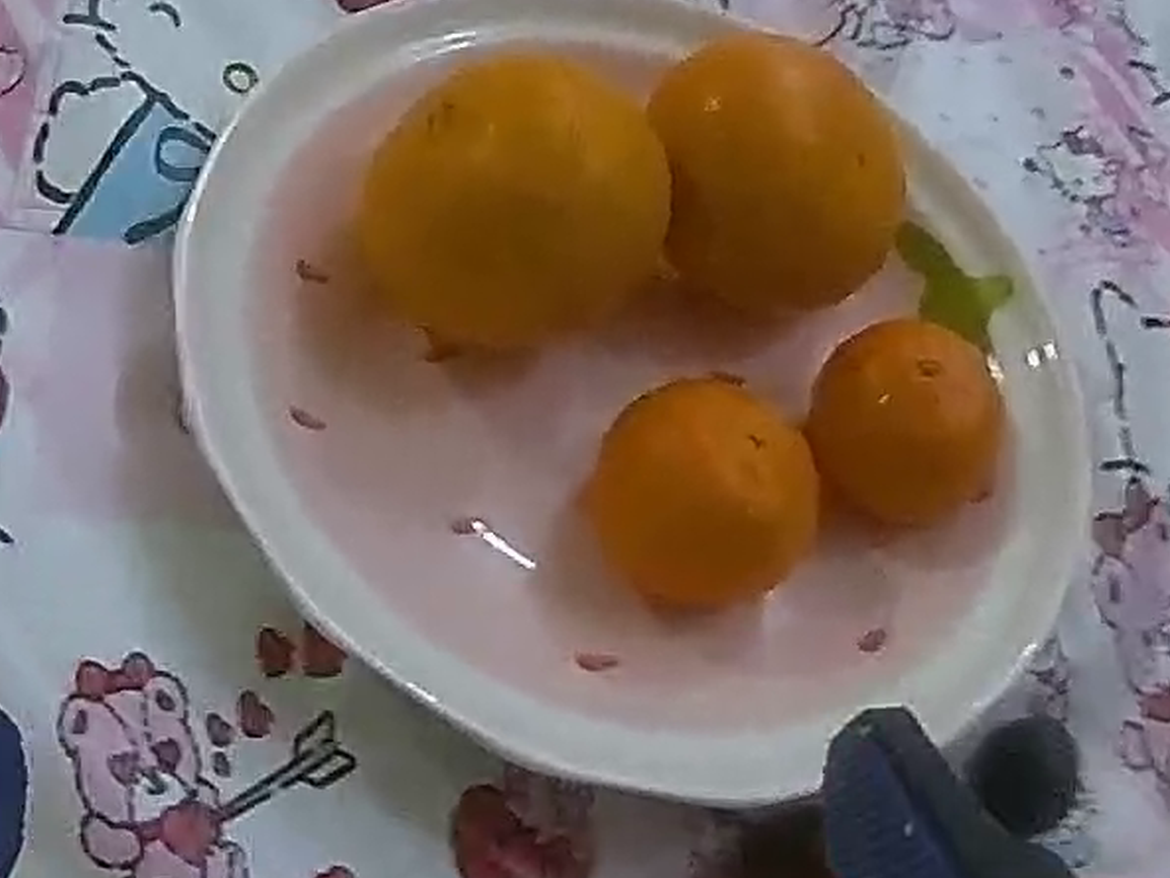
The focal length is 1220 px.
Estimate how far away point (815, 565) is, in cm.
24.1
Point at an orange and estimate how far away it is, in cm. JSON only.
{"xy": [703, 490], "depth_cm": 21.6}
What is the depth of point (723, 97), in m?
0.244
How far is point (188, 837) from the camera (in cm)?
18.7
